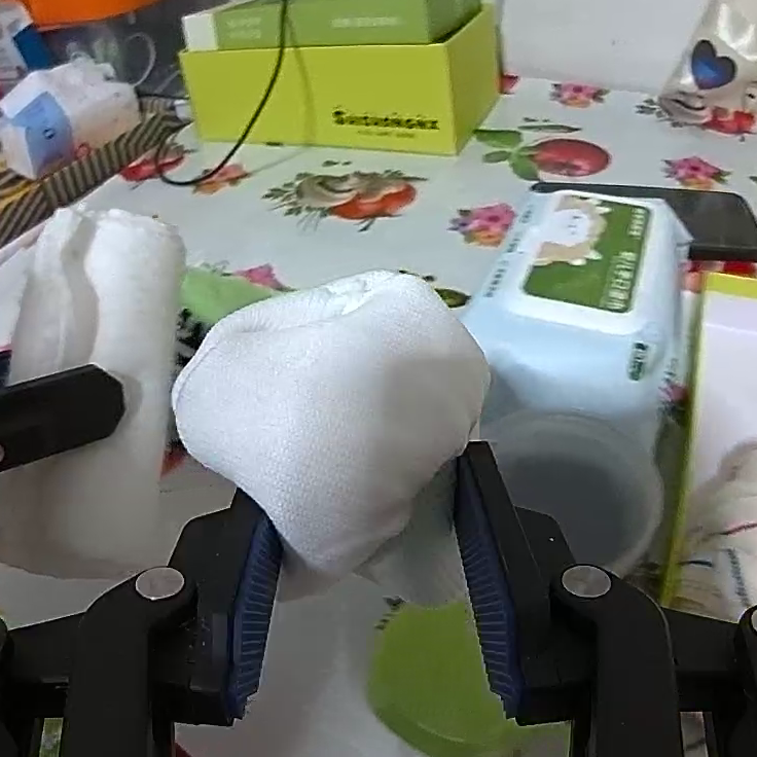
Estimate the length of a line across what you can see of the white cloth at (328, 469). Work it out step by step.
Actual size ~ 5.7 cm
Edge pixels: (325, 585), (334, 282)
Size in pixels = sqrt((334 - 325)**2 + (585 - 282)**2) = 303 px
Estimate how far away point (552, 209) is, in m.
0.302
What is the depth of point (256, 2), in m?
0.536
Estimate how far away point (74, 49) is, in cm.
69.7
